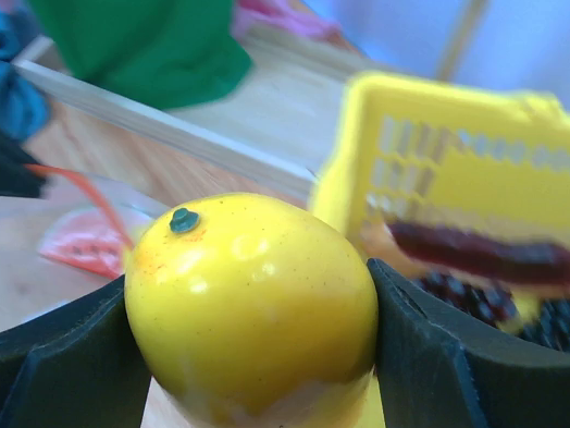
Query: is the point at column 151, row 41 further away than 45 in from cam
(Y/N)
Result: N
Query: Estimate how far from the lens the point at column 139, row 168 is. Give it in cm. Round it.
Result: Roughly 57 cm
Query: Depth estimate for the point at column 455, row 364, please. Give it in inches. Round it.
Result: Roughly 3 in
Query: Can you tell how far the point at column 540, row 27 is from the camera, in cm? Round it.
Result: Roughly 47 cm
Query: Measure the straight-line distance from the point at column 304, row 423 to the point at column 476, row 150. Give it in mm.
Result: Roughly 311 mm
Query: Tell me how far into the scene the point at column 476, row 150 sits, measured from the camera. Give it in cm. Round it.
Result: Roughly 35 cm
